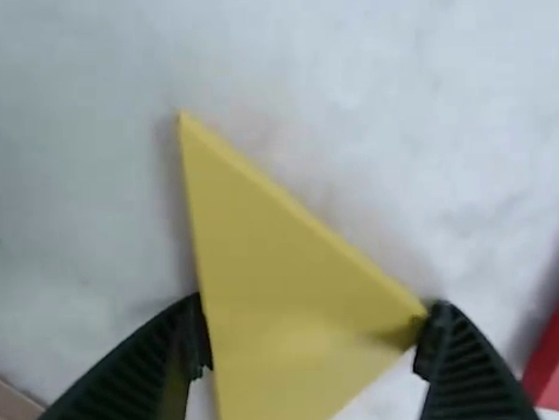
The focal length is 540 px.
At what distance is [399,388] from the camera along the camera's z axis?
130mm

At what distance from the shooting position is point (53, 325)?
125 millimetres

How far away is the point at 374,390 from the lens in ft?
0.429

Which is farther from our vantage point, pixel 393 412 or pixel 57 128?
pixel 393 412

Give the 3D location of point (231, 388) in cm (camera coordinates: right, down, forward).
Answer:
(-1.1, 4.1, 12.2)

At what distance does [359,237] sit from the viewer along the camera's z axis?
114 millimetres

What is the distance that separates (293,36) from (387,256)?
49mm

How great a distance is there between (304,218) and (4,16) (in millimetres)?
68

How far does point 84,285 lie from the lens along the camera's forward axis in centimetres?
12.1

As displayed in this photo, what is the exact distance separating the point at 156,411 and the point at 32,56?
0.070 m

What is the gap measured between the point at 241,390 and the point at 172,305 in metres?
0.027

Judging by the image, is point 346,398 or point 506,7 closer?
point 506,7

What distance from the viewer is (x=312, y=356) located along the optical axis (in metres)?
0.119

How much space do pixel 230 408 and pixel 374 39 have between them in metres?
0.086

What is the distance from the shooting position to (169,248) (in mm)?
117

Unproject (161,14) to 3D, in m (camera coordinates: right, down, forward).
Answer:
(-0.021, -0.035, 0.098)

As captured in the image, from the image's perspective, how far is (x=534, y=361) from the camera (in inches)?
4.90

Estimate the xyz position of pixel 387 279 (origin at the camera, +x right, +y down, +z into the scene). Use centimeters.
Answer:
(2.3, 1.5, 11.4)

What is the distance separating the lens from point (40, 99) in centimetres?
10.4
